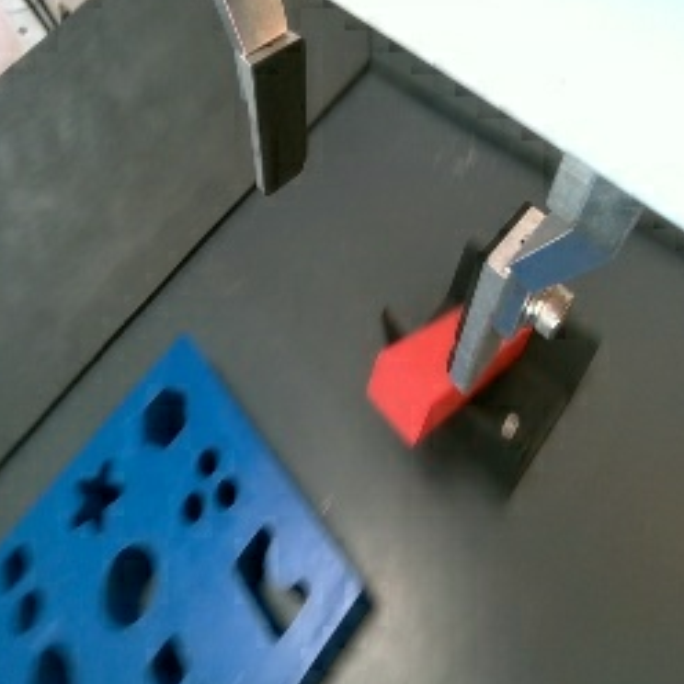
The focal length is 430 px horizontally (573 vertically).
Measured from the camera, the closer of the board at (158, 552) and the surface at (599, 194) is the surface at (599, 194).
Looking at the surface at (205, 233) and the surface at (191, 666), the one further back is the surface at (205, 233).
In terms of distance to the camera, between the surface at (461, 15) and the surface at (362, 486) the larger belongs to the surface at (362, 486).
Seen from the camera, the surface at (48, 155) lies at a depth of 0.424 m.
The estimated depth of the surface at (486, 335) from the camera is 0.116 m.
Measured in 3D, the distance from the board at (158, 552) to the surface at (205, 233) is 0.275 m.
